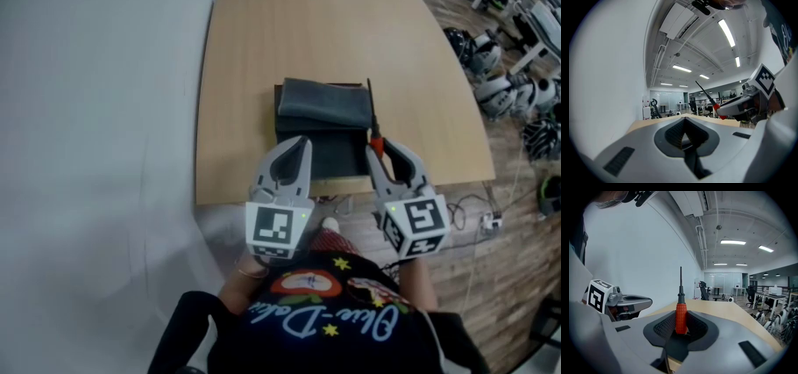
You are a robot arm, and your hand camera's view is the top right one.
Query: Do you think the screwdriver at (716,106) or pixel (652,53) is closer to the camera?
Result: the screwdriver at (716,106)
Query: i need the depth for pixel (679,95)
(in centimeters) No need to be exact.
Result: 502 cm
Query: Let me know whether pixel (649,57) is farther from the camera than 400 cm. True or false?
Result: false
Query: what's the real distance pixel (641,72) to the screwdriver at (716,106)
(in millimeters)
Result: 1845 mm
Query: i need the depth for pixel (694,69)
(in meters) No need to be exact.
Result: 4.04 m
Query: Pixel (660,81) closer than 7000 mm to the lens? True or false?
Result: true
